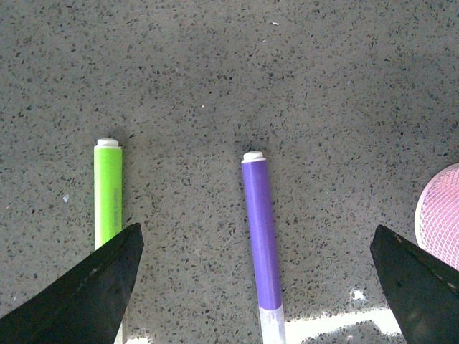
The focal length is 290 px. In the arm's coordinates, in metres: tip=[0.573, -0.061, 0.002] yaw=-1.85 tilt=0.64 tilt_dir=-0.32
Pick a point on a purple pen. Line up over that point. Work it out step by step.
Purple pen: pixel (257, 191)
Spot straight below the gripper: (235, 224)
Error right in the image ~ 0.011 m
Error up in the image ~ 0.021 m
Image right, in the arm's axes = (cos(yaw), sin(yaw)) = (cos(-1.85), sin(-1.85)) = (-0.276, -0.961)
Image up, in the arm's axes = (-sin(yaw), cos(yaw)) = (0.961, -0.276)
Move = error right * image right + error up * image up = 0.011 * (-0.276, -0.961) + 0.021 * (0.961, -0.276) = (0.017, -0.016) m
Target = tip + move = (0.573, -0.061) + (0.017, -0.016) = (0.590, -0.077) m
Distance to move = sqrt(0.017**2 + (-0.016)**2) = 0.023 m
Lined up already (within 0.02 m)? 0.023 >= 0.02, so no
